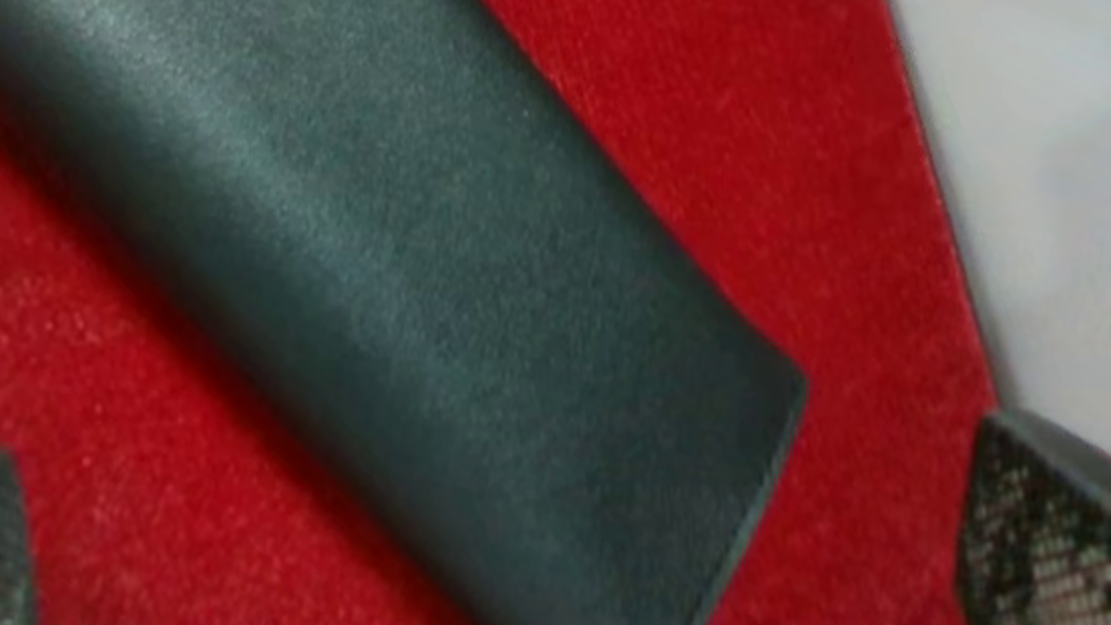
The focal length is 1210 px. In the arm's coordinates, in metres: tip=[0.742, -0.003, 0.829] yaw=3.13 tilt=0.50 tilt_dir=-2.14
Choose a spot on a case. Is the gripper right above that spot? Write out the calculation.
Case: pixel (330, 199)
Where the gripper would land: (376, 421)
Error right in the picture ≈ -0.007 m
Error up in the picture ≈ 0.033 m
Picture right, in the arm's axes = (cos(yaw), sin(yaw)) = (cos(3.13), sin(3.13)) = (-1.000, 0.012)
Picture up, in the arm's axes = (-sin(yaw), cos(yaw)) = (-0.012, -1.000)
Move = error right · picture right + error up · picture up = -0.007 · (-1.000, 0.012) + 0.033 · (-0.012, -1.000) = (0.007, -0.033) m
Goal = tip + move = (0.742, -0.003) + (0.007, -0.033) = (0.749, -0.036) m
Length of the move = √(0.007² + (-0.033)²) = 0.034 m
Lined up (within 0.02 m)? 0.034 ≥ 0.02, so no
